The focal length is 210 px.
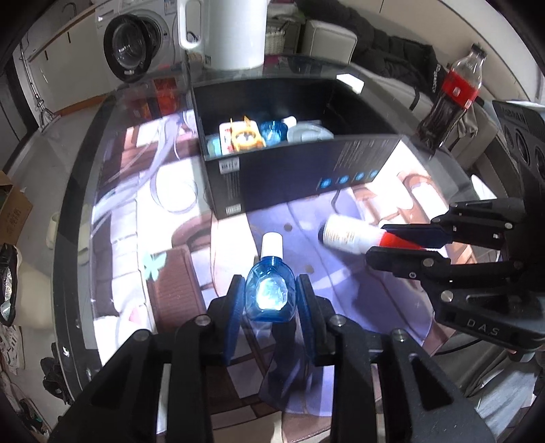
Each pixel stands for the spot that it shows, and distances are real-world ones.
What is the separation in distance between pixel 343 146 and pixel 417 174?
0.187 metres

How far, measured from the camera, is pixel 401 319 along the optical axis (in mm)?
149

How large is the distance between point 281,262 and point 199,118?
0.117 metres

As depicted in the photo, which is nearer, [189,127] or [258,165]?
[258,165]

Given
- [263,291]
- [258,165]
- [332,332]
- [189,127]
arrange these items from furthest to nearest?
1. [189,127]
2. [258,165]
3. [263,291]
4. [332,332]

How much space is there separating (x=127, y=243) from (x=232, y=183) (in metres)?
0.114

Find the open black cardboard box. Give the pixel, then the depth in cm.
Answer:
[307,177], 16.6 cm

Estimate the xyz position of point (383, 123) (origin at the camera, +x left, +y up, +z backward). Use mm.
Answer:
(-111, 102, -168)

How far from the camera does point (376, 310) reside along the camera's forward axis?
152mm

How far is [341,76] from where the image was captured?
335 millimetres

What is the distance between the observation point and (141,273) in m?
0.147

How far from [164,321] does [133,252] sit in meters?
0.067

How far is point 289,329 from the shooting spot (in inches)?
5.56

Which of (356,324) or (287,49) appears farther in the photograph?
(287,49)

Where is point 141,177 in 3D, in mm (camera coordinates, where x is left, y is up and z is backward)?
(141, 53, -191)

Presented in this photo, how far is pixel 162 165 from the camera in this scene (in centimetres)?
20.1

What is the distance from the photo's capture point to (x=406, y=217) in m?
0.202

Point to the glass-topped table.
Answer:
(102, 143)

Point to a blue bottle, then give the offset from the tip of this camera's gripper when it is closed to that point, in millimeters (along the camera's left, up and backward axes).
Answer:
(271,293), offset (0, -2, 19)

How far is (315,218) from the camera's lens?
188 mm
